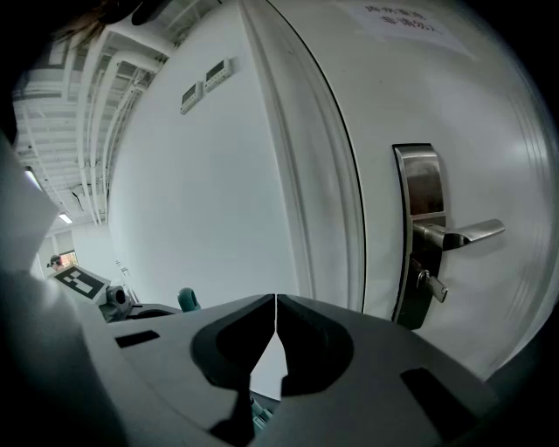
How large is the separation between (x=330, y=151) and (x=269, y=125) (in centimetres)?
10.2

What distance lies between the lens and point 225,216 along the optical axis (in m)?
0.271

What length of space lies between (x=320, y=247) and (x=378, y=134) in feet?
0.636

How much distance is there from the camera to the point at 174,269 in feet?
1.386

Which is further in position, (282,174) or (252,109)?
(252,109)

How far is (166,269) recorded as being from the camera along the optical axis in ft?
1.509

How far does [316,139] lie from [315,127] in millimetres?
21

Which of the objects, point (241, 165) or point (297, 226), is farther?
point (241, 165)

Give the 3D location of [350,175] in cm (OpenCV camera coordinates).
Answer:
(10.6, -7.4, 17.5)

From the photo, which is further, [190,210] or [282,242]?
[190,210]

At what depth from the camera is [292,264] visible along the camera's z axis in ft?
0.754

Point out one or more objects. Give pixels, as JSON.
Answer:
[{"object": "metal lever handle", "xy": [445, 237]}]

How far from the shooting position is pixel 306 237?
191 mm

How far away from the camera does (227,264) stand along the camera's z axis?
0.293 metres

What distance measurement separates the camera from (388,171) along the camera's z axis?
0.152 meters

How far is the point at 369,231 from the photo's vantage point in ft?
0.583

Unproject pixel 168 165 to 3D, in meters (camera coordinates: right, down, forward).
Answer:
(-0.363, -0.196, 0.338)

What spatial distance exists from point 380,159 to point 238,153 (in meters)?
0.245
